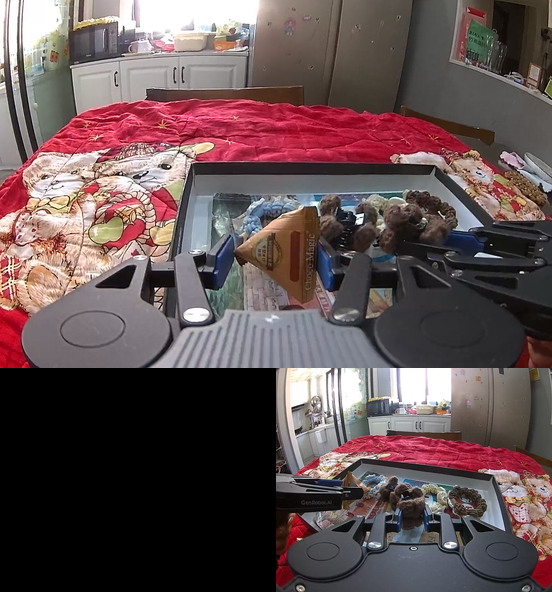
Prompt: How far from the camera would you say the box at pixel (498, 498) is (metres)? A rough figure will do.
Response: 0.18 m

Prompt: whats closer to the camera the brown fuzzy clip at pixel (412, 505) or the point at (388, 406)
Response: the brown fuzzy clip at pixel (412, 505)

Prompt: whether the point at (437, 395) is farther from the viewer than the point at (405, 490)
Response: yes

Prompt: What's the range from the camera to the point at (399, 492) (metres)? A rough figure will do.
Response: 0.15 m

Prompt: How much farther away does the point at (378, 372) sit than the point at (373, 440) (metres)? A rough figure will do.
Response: 1.19 m

